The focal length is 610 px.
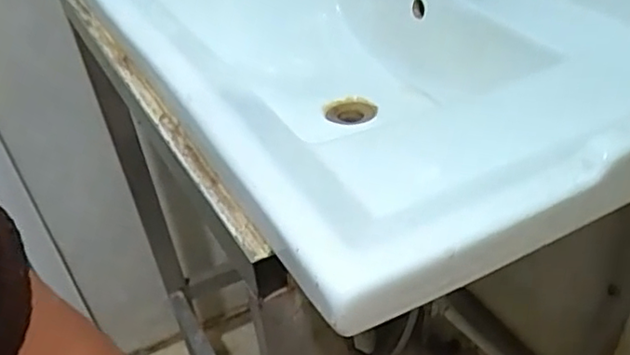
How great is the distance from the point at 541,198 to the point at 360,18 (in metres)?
0.51

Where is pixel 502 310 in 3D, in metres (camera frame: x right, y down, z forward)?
(0.311, 0.221, 0.962)

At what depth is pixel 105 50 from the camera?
0.67m

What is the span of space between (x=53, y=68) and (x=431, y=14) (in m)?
0.59

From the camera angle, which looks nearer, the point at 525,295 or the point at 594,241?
the point at 594,241

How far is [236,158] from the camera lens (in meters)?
0.42

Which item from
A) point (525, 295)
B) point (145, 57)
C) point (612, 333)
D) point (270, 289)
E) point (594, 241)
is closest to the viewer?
point (270, 289)

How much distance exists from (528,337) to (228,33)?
662mm

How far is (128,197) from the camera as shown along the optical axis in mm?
1059

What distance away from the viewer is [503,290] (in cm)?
92.0

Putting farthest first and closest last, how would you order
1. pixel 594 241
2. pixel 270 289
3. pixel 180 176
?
1. pixel 594 241
2. pixel 180 176
3. pixel 270 289

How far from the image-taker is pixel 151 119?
0.55 meters

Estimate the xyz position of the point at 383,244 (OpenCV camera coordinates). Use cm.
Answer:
(4.0, 3.9, 34.1)

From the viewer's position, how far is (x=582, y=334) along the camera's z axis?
825 mm

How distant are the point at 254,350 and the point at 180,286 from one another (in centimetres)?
30.4

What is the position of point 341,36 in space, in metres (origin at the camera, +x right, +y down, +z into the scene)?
(0.039, -0.182, 0.836)

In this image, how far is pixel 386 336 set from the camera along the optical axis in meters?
1.23

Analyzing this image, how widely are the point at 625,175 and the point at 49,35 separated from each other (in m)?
0.85

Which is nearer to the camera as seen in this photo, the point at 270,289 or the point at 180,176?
the point at 270,289

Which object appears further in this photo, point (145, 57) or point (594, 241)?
point (594, 241)

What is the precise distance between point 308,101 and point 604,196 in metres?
0.46

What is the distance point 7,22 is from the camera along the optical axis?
958mm

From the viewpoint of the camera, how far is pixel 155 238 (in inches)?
42.96
